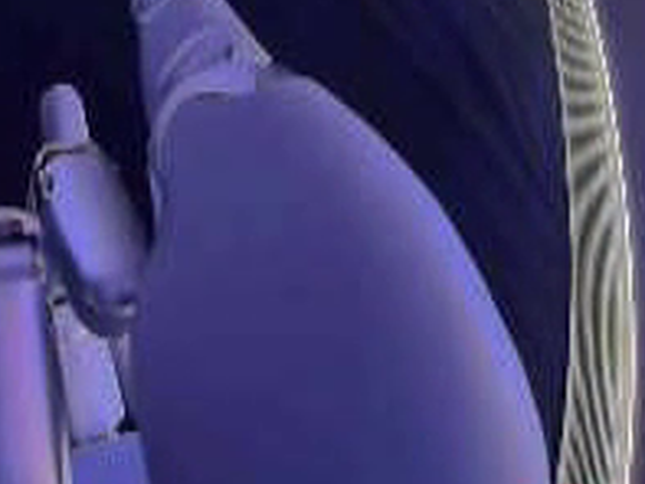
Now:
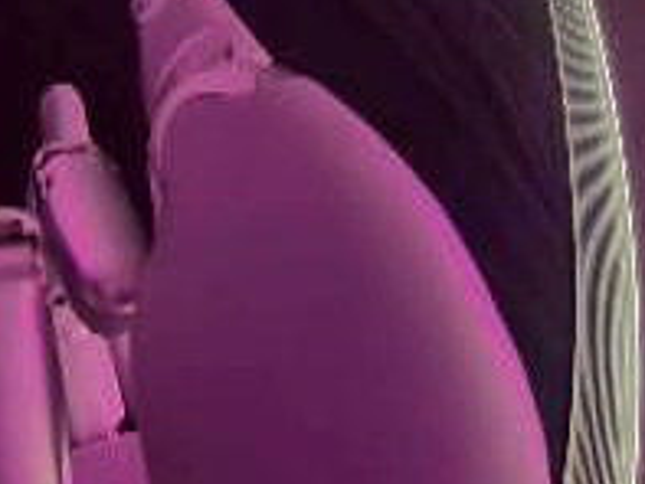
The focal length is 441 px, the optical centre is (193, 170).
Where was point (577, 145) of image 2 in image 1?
[574, 141]
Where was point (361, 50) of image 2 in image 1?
[360, 43]
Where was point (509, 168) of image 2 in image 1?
[506, 164]
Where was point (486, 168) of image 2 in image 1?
[483, 163]
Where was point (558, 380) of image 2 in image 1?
[555, 378]
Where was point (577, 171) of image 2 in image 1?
[574, 168]
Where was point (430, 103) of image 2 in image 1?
[428, 97]
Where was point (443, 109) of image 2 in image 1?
[441, 104]
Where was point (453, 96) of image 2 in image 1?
[451, 91]
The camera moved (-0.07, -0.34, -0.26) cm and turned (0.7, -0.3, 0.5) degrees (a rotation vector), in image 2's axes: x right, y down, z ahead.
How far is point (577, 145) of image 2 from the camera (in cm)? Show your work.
Same point in image 1: (574, 141)
Lens distortion: too large to triangulate
Depth by eye ≈ 127.5 cm
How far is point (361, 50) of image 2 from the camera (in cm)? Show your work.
Same point in image 1: (360, 43)
Lens distortion: too large to triangulate
Depth by eye ≈ 99.1 cm
